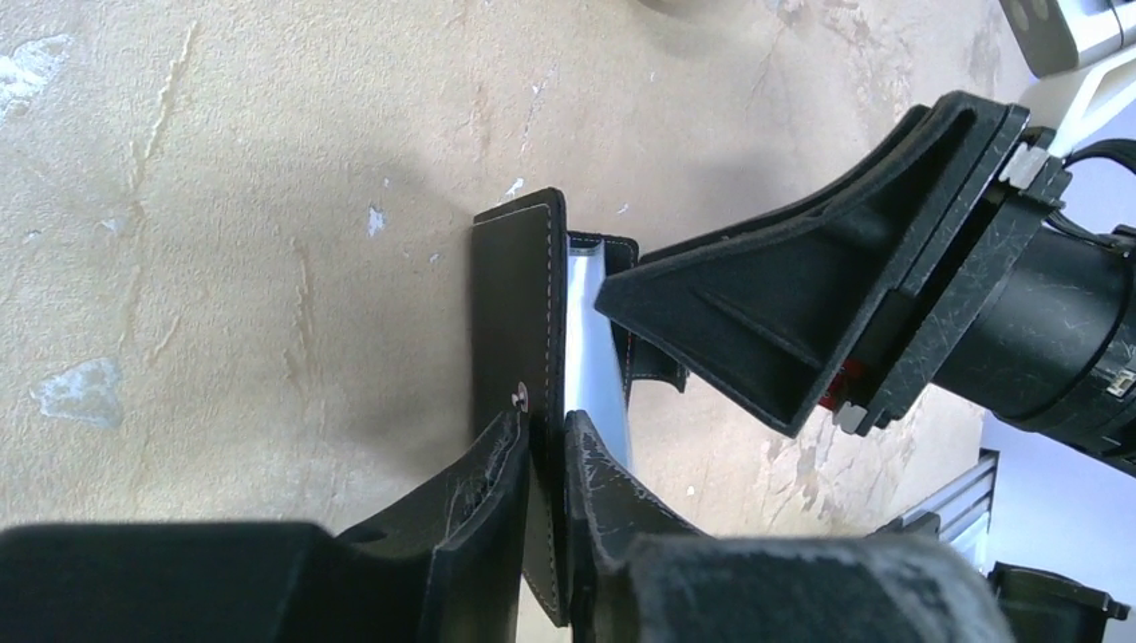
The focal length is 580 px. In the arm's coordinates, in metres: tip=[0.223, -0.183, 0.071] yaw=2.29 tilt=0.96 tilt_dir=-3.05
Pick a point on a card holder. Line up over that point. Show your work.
Card holder: at (527, 247)
Spot straight below the gripper: (432, 384)
Gap right in the picture ≈ -0.006 m, after correcting for the viewing angle (in raw pixels, the point is right of the landing spot)
Gap up in the picture ≈ 0.045 m
Picture right, in the arm's axes = (cos(yaw), sin(yaw)) = (cos(2.29), sin(2.29)) = (-0.659, 0.752)
Picture up, in the arm's axes = (-sin(yaw), cos(yaw)) = (-0.752, -0.659)
Move = gap right × picture right + gap up × picture up = -0.006 × (-0.659, 0.752) + 0.045 × (-0.752, -0.659) = (-0.030, -0.034) m
New position = tip + move = (0.223, -0.183) + (-0.030, -0.034) = (0.193, -0.217) m
Distance to move = √((-0.030)² + (-0.034)²) = 0.045 m
Lined up to begin with (within 0.02 m)? 0.045 ≥ 0.02, so no
